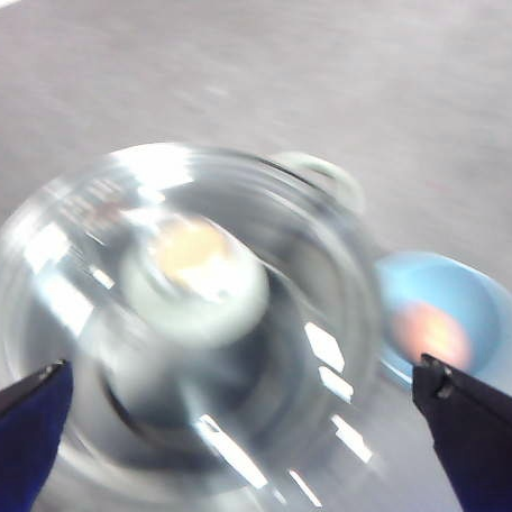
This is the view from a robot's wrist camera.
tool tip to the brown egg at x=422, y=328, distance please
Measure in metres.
0.327 meters
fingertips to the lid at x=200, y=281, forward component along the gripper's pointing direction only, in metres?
0.118 meters
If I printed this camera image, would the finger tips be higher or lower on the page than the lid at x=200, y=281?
lower
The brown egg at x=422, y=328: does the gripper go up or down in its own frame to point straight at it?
down
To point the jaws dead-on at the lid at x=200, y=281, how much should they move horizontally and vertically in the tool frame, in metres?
0.022 meters left and 0.021 meters down
